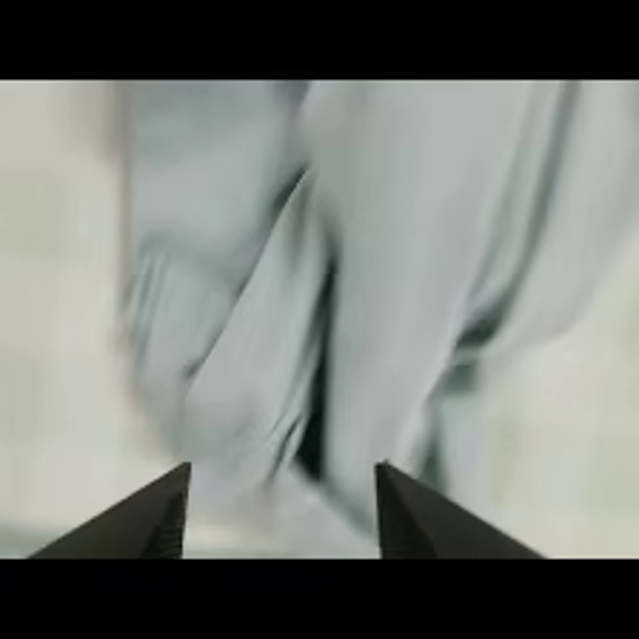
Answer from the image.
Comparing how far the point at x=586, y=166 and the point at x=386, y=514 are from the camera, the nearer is the point at x=386, y=514.
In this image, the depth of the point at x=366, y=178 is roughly 32.5 centimetres.
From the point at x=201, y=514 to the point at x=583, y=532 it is 20.5 centimetres.
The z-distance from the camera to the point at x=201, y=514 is 33.7 centimetres.
